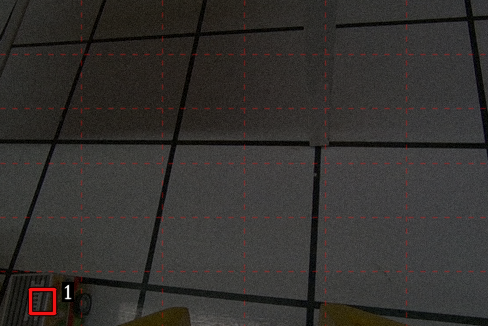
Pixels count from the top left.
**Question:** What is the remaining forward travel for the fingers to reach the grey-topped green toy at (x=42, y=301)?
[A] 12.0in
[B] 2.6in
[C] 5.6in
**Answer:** B

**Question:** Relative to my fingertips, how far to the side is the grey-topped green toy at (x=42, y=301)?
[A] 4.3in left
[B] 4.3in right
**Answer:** A

